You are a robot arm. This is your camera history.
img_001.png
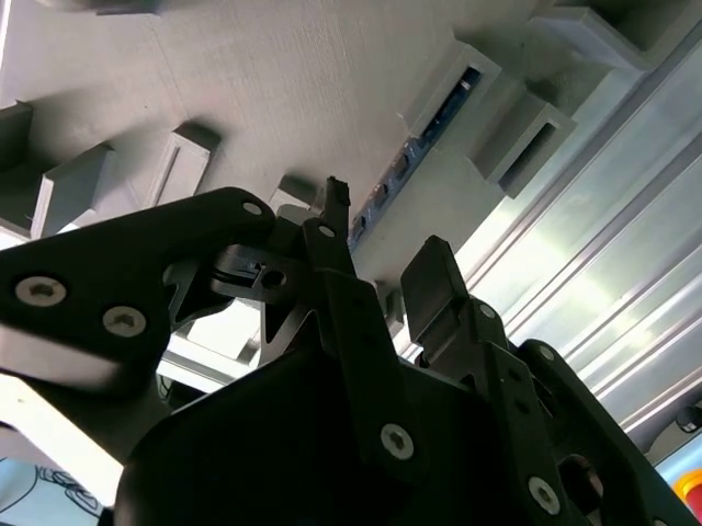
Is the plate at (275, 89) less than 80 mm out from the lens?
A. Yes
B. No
B
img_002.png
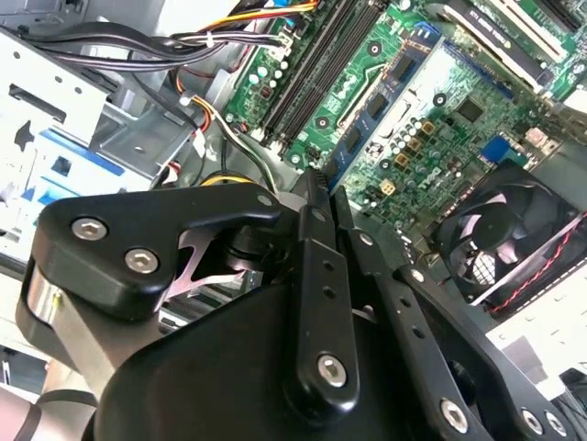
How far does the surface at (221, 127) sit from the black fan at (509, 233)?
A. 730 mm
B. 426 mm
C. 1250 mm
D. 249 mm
D
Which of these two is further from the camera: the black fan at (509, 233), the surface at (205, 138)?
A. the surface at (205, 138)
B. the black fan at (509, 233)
A
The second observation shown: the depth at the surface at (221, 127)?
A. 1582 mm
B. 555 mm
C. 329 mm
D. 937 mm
C
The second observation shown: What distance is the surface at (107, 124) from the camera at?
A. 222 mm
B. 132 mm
A
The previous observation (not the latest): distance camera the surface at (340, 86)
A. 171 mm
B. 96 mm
A
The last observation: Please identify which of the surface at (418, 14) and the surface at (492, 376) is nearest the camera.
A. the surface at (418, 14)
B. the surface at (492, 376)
B
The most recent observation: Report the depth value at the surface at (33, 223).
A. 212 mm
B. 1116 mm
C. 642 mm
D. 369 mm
A
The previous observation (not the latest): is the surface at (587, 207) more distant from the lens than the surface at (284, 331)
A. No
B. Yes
B
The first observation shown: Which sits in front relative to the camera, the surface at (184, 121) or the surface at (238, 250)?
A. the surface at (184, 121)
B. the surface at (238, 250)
B
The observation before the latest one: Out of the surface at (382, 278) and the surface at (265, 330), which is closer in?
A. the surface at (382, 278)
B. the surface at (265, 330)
B
